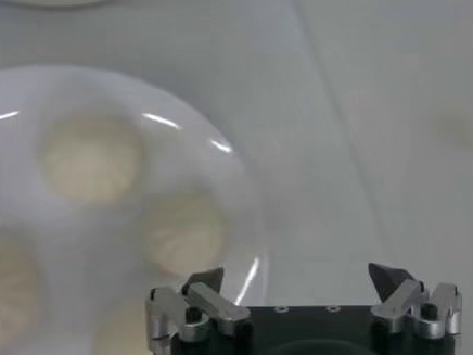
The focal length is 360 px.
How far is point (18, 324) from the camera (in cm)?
26.2
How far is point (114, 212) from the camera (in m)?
0.316
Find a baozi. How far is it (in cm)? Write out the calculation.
Pixel: (91, 159)
Endpoints: (82, 203), (101, 114)
Apparent span = sqrt((101 - 82)^2 + (203 - 114)^2) = 91 px
Physical span ≈ 8.2 cm
Depth = focal length * physical span / apparent span = 360 * 8.2 / 91 = 32.4 cm
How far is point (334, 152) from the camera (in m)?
0.479
